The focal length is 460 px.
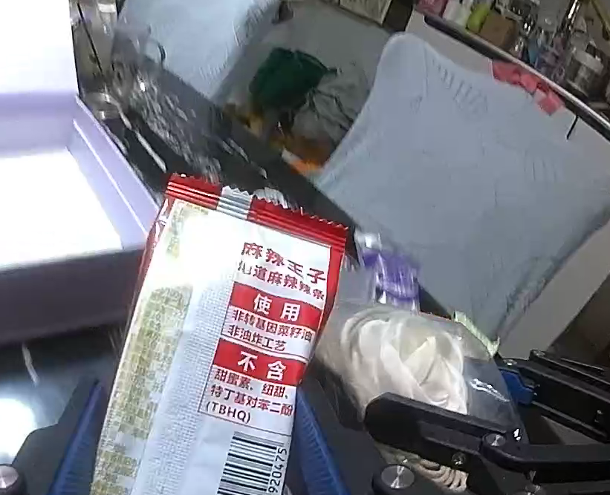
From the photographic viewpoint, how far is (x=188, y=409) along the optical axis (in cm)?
10.4

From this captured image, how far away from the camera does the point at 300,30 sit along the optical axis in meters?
2.300

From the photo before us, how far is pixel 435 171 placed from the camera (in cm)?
68.5

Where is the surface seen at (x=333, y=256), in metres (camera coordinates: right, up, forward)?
(0.009, -0.003, 0.141)

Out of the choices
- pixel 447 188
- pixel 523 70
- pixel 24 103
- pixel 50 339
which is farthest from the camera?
pixel 523 70

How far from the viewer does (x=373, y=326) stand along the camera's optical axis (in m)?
0.175

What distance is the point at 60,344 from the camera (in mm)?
232

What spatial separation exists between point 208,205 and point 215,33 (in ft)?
2.160

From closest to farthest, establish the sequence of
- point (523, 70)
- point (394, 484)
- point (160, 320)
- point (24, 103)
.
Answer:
point (394, 484)
point (160, 320)
point (24, 103)
point (523, 70)

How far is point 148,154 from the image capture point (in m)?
0.446

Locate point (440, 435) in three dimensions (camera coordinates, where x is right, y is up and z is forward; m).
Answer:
(0.050, -0.062, 0.143)

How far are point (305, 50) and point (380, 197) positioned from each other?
1973 mm

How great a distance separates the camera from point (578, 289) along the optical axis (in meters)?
1.427

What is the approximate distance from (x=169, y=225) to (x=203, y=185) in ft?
0.059

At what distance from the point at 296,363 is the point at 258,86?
231.2 centimetres

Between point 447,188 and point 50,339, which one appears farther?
point 447,188

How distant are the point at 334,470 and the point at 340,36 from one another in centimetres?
250.6

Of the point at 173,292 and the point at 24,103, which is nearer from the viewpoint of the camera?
the point at 173,292

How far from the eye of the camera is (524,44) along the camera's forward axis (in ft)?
4.947

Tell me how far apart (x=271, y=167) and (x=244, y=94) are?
1983 millimetres

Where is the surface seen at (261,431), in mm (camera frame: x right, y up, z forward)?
(-9, -46, 108)

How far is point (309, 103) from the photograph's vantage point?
7.142ft

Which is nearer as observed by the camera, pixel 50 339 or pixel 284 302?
pixel 284 302
